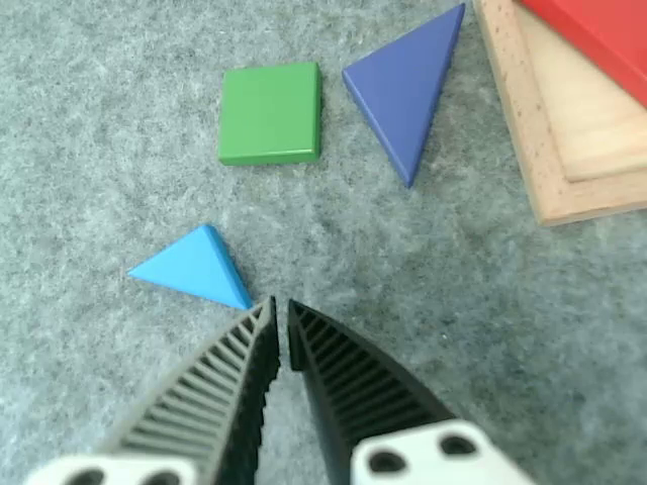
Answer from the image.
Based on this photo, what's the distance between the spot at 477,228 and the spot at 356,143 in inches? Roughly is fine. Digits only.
2
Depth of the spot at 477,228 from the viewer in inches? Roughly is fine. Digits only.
6
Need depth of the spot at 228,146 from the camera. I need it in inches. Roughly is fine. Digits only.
6
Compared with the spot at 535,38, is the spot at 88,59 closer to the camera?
No.
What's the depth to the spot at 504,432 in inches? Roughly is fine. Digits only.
6
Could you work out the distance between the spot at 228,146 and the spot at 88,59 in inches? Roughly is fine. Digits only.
3
